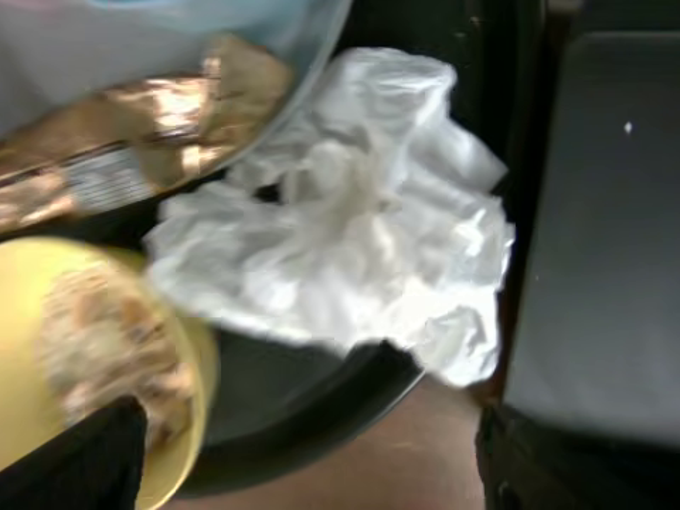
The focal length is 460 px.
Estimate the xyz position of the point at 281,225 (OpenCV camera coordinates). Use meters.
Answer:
(-0.020, -0.010, 0.155)

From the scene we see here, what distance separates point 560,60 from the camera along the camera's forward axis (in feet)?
0.56

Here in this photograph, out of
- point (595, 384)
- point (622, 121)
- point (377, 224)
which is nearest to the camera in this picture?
point (377, 224)

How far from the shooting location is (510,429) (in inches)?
3.23

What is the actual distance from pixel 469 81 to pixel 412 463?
0.16 meters

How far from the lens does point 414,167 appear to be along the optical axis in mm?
149

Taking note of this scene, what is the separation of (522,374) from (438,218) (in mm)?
91

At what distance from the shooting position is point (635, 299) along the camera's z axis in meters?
0.18

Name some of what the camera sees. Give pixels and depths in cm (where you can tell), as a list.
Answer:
- gold-brown wrapper (71, 149): 16.8 cm
- crumpled paper wad (353, 233)

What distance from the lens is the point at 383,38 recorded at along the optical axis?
0.572 feet

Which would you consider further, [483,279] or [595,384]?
[595,384]

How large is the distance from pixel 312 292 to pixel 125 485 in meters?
0.08

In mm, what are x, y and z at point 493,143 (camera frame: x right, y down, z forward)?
(56, -41, 174)

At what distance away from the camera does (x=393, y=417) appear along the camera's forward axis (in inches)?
8.13

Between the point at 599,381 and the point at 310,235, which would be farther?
the point at 599,381

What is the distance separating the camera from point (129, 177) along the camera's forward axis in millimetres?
172

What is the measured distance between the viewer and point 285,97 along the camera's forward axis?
16.7cm

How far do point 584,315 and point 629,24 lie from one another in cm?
10.6
